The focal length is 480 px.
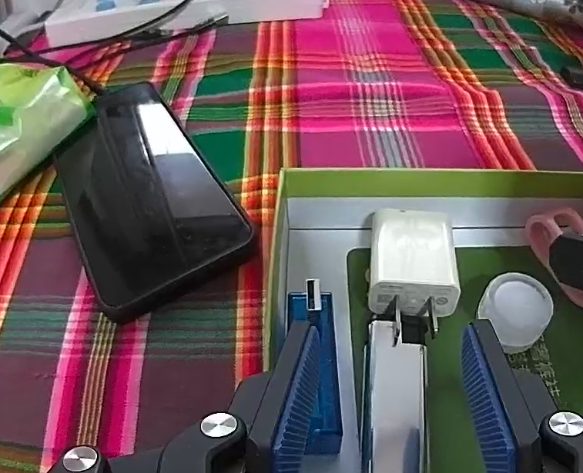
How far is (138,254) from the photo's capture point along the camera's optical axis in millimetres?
197

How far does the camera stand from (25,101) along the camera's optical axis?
21.5 cm

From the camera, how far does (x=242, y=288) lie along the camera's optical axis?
0.633ft

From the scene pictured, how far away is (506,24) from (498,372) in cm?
40.1

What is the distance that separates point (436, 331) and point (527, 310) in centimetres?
3.6

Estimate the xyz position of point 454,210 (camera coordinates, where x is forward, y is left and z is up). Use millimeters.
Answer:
(196, -70, 11)

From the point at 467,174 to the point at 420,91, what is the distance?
118 millimetres

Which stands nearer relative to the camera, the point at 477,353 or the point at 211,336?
the point at 477,353

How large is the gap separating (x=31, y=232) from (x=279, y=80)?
0.178 meters

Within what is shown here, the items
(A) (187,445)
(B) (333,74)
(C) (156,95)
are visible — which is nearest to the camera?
(A) (187,445)

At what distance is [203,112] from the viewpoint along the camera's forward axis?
275 millimetres

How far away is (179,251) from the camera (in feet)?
0.648

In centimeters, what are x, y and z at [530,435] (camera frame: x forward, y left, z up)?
(7.0, -4.0, -3.6)

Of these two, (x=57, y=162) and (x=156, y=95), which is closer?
(x=57, y=162)

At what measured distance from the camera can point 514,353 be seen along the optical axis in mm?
162

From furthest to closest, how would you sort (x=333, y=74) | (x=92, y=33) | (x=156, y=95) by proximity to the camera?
(x=92, y=33)
(x=333, y=74)
(x=156, y=95)

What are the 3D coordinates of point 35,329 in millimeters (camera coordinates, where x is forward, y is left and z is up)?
(183, 113, -40)

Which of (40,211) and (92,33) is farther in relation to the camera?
(92,33)

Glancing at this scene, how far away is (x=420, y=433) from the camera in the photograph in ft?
0.454

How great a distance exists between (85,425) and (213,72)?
24.0 cm

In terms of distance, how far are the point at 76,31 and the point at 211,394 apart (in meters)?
0.346

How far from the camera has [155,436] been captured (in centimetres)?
15.2

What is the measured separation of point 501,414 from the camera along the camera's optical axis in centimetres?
7.9
